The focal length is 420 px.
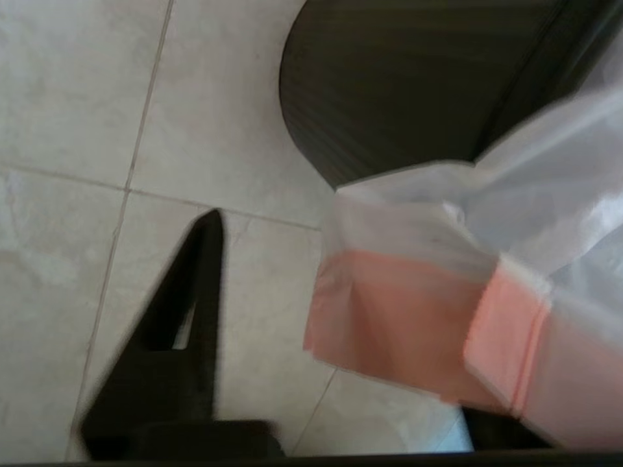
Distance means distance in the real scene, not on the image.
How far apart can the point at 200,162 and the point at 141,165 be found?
5.2 cm

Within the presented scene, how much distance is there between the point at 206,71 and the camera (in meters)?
0.347

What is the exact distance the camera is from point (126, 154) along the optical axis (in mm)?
349

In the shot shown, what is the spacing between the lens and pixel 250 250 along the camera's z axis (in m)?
0.431

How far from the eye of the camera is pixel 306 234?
1.465 feet

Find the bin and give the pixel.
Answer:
(386,85)

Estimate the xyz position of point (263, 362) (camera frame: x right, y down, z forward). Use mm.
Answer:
(-60, 156, 507)

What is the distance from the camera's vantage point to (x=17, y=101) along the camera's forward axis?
0.303 m

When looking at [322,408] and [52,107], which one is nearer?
[52,107]

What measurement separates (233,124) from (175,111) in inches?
2.03

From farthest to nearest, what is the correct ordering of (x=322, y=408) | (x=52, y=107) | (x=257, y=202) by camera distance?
(x=322, y=408), (x=257, y=202), (x=52, y=107)

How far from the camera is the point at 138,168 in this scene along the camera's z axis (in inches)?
14.06

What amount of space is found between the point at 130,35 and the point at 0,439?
1.408ft

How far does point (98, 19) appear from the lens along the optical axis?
0.302 meters

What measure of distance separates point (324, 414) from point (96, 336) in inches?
13.36

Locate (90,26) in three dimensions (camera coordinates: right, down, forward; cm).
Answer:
(-16.4, -15.4, 30.2)

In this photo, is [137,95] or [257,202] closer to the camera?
[137,95]

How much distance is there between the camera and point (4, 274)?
351 mm
